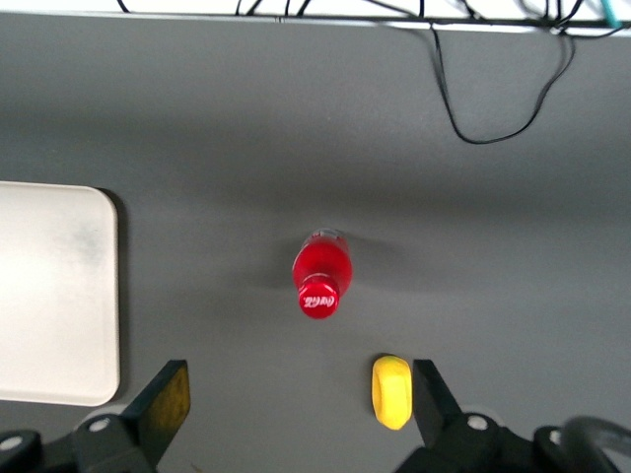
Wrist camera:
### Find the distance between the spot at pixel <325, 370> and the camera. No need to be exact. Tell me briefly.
The spot at pixel <325, 370> has a depth from the camera of 45 centimeters.

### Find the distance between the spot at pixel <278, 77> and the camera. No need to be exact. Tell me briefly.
The spot at pixel <278, 77> has a depth from the camera of 41 centimeters.

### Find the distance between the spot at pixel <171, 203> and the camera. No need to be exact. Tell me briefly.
The spot at pixel <171, 203> has a depth from the camera of 43 centimeters.

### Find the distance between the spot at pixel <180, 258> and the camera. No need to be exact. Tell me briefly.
The spot at pixel <180, 258> has a depth from the camera of 44 centimeters.

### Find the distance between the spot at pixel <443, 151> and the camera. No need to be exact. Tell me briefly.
The spot at pixel <443, 151> has a depth from the camera of 41 centimeters.

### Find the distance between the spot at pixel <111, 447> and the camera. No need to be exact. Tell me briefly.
The spot at pixel <111, 447> has a depth from the camera of 8 centimeters.

